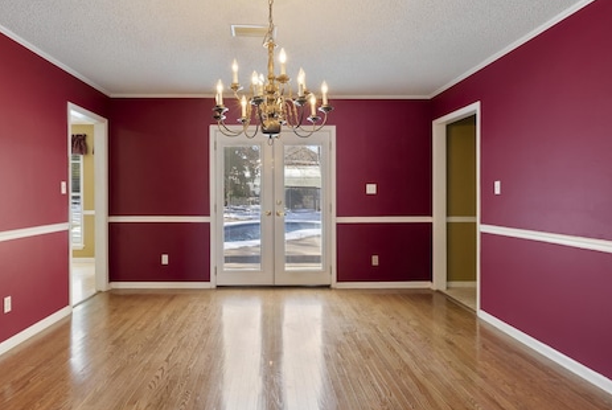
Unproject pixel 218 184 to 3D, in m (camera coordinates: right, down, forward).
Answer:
(-1.12, -0.26, 5.25)

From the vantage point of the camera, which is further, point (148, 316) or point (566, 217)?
point (148, 316)

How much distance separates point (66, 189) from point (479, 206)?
13.7 ft

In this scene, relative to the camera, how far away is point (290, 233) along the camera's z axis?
5.41 metres

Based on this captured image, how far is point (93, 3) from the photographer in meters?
2.64

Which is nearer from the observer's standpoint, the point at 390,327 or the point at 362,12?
the point at 362,12

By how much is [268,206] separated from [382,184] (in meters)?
1.50

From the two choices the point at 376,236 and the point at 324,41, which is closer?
the point at 324,41

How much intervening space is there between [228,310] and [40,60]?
9.69ft

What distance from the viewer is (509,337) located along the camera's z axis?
3.71 m

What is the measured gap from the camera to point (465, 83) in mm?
4570

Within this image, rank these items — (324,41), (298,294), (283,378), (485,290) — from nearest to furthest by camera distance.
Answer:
1. (283,378)
2. (324,41)
3. (485,290)
4. (298,294)

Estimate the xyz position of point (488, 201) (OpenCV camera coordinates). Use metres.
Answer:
(1.75, -0.04, 4.18)

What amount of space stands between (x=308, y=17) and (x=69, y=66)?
2.55 meters

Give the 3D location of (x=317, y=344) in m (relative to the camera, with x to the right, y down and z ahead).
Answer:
(0.09, 1.12, 3.38)

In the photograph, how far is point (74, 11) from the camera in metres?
2.75

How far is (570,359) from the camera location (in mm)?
3065

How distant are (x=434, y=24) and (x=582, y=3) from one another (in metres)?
0.91

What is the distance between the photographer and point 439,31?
10.8ft

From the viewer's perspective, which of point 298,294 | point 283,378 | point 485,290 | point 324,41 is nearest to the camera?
point 283,378

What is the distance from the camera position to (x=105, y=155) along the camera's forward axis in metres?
4.99

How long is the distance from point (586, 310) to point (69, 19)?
162 inches

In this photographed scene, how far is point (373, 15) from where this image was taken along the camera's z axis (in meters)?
2.97
